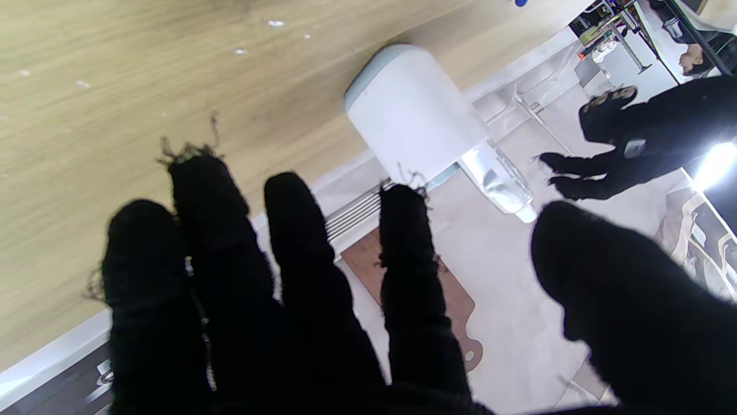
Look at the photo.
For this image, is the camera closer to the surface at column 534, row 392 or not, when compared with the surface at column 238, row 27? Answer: nope
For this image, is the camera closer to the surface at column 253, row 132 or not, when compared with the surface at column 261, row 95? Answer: nope
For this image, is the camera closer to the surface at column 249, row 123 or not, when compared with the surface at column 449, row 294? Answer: yep
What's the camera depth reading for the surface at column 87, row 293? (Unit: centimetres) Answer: 32.9
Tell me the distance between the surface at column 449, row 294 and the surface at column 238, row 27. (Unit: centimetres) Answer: 60.6
